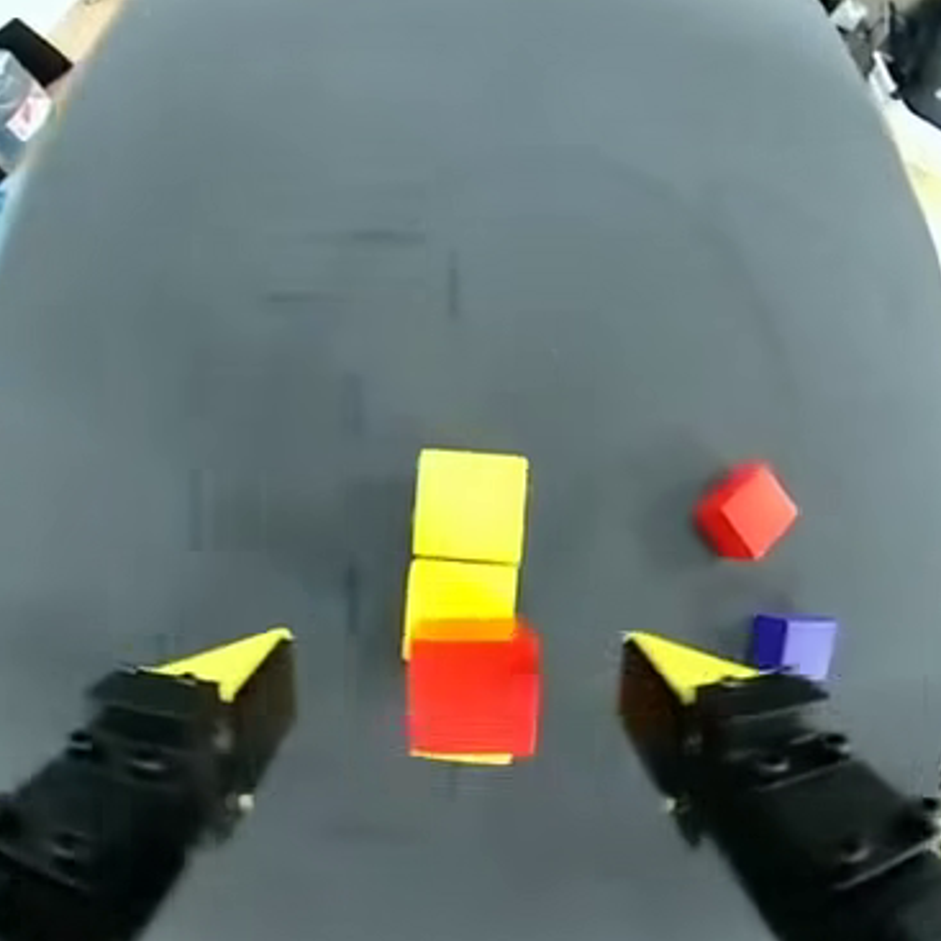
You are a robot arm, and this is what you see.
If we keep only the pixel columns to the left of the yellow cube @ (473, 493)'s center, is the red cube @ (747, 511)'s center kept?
no
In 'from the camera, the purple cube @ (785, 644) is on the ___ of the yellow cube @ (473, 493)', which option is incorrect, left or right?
left
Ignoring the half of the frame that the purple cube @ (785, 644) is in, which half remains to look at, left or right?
left
